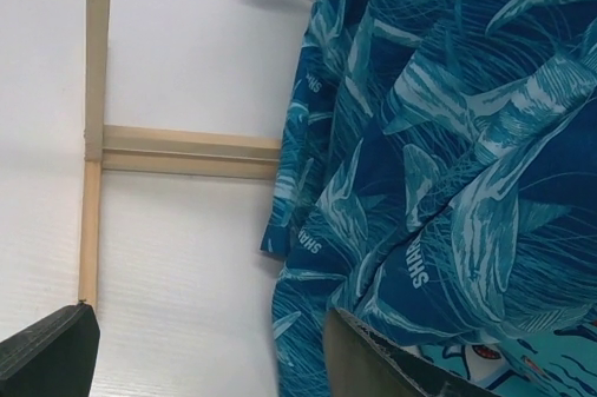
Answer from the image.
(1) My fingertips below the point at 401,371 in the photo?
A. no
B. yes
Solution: A
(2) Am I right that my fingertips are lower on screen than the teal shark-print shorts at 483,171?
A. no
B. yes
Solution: B
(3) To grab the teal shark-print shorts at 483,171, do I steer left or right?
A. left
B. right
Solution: B
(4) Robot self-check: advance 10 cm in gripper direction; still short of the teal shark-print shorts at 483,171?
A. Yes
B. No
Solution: B
